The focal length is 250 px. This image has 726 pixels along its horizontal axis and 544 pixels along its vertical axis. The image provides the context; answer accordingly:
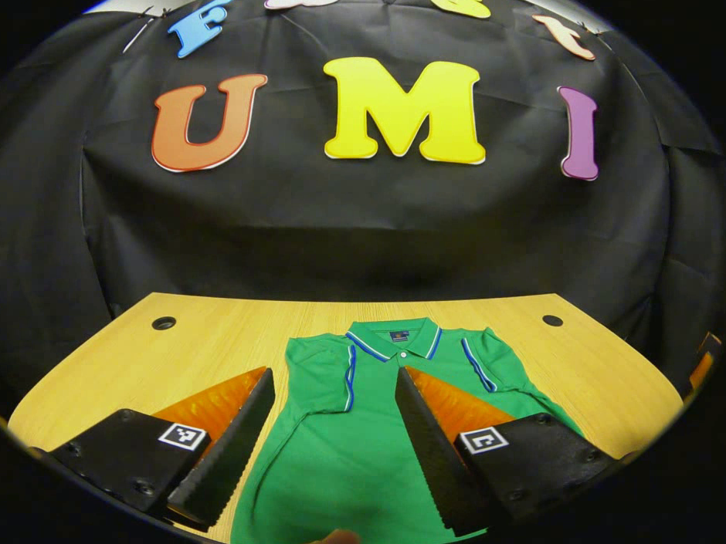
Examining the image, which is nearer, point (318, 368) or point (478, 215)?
point (318, 368)

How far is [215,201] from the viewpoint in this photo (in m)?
0.49

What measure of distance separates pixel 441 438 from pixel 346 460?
0.684 feet

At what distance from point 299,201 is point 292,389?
0.43 meters

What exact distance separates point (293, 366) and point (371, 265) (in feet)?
1.08

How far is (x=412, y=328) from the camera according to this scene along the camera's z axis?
0.49m

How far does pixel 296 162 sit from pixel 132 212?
0.52 meters

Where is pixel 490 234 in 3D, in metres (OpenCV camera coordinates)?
(0.344, -0.112, 0.595)

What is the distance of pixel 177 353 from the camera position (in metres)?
0.36

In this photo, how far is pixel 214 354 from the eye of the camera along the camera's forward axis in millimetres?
383

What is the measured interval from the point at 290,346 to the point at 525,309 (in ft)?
2.00

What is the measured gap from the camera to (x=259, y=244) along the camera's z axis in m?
0.55

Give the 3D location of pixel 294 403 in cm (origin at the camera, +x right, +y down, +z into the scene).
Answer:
(-8.9, 20.4, 28.4)

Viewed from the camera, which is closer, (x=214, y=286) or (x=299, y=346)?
(x=299, y=346)

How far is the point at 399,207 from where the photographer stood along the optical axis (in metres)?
0.55

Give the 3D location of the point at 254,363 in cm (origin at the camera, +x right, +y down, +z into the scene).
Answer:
(-18.6, 18.3, 37.4)

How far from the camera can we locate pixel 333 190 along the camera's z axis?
51.9cm

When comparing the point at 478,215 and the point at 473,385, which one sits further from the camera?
the point at 478,215

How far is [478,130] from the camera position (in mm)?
492

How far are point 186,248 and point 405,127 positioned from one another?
2.147 feet

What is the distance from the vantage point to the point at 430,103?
0.46 meters
